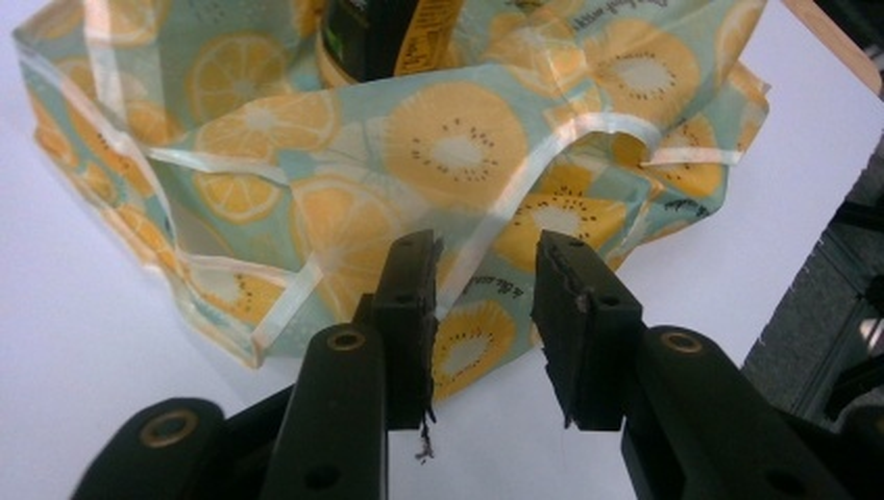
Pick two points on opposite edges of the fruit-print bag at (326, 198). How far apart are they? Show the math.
True size ≈ 26.2 cm
Opposite edges: (86, 198), (722, 198)
Size in pixels = 722 - 86 = 636 px
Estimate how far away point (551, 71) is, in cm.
16.3
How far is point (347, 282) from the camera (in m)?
0.14
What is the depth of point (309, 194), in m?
0.13
